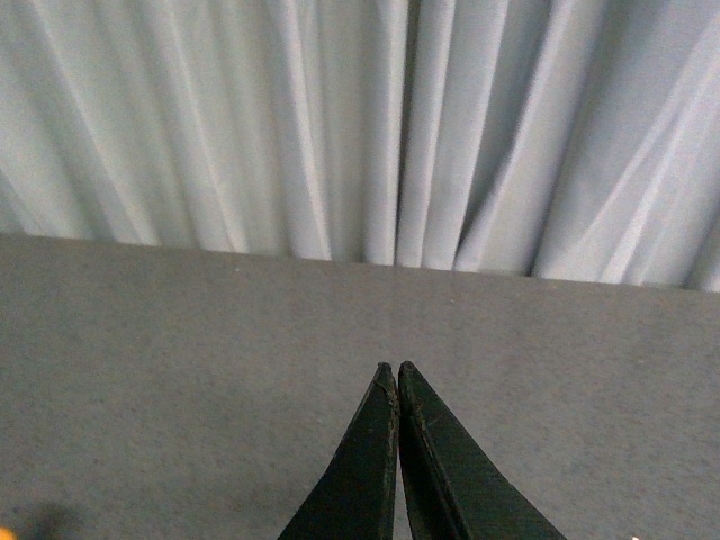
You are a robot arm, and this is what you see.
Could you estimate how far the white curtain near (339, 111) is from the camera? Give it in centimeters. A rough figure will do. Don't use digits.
Forty-nine centimetres
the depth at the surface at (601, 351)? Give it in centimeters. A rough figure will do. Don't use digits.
Forty-five centimetres
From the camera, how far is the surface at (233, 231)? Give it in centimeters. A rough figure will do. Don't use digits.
Sixty-one centimetres
